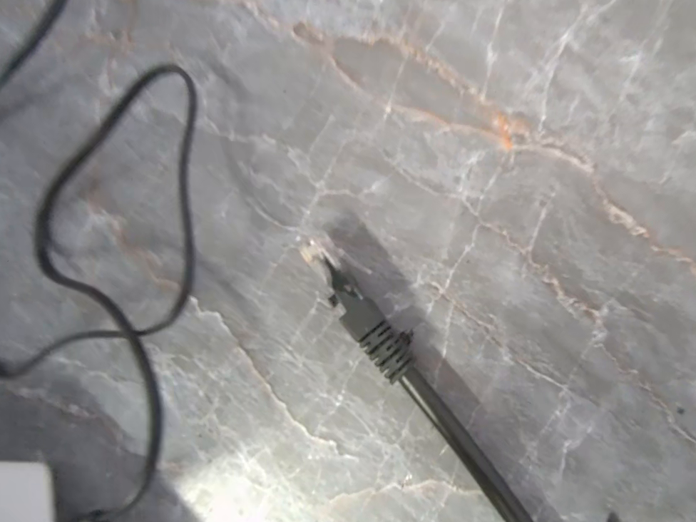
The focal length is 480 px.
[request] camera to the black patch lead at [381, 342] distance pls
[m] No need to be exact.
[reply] Approximately 0.13 m.
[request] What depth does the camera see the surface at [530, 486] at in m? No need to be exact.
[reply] Approximately 0.13 m.
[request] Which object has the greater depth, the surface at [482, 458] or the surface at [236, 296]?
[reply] The surface at [236, 296].
